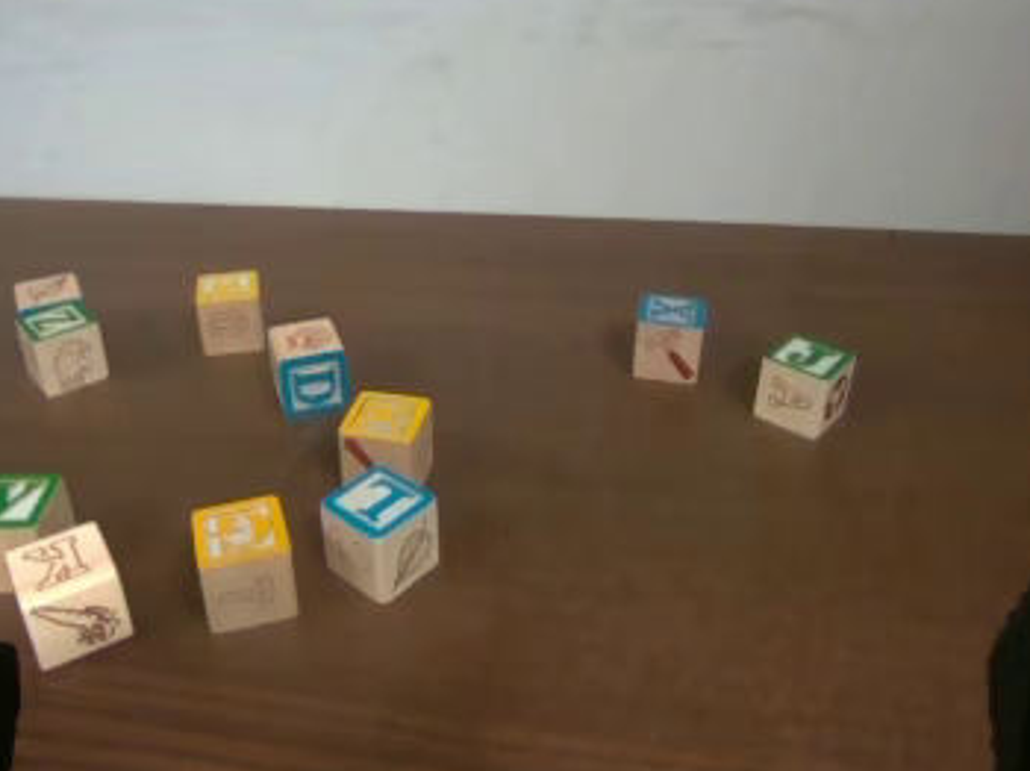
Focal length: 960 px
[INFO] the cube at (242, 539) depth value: 317 millimetres
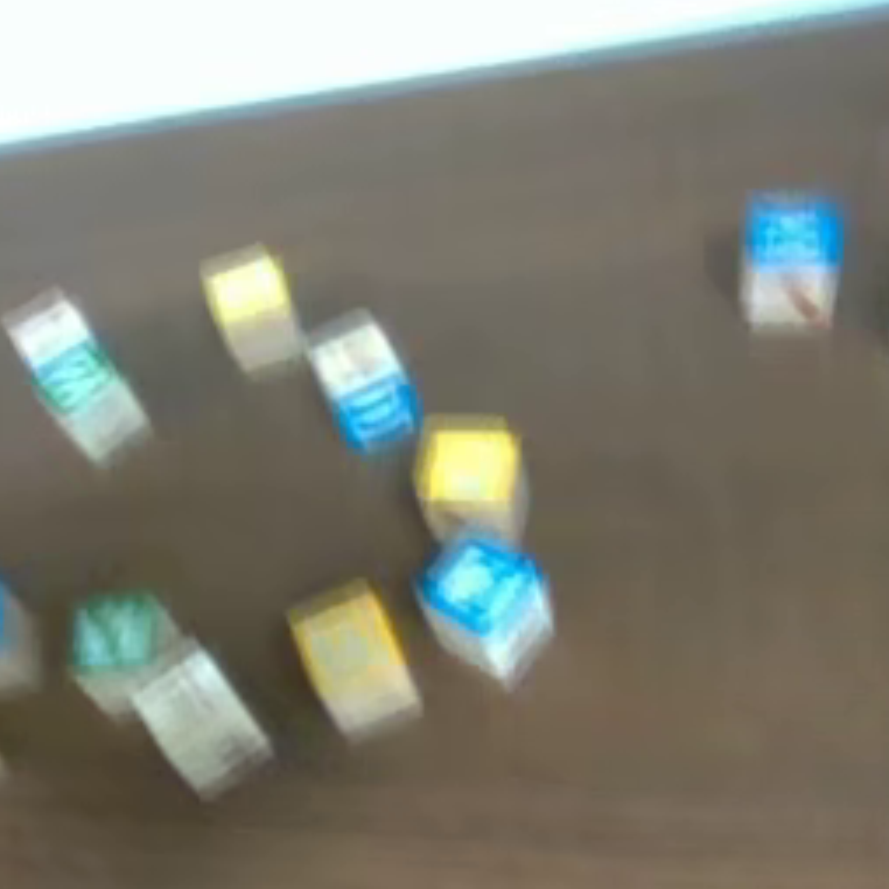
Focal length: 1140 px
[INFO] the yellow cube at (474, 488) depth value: 398 millimetres
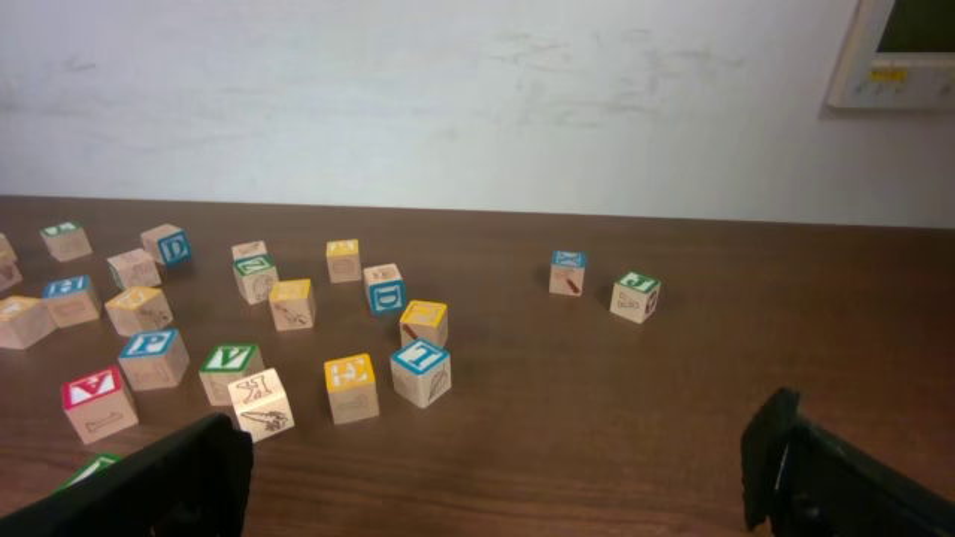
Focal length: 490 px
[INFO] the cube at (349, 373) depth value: 317 millimetres
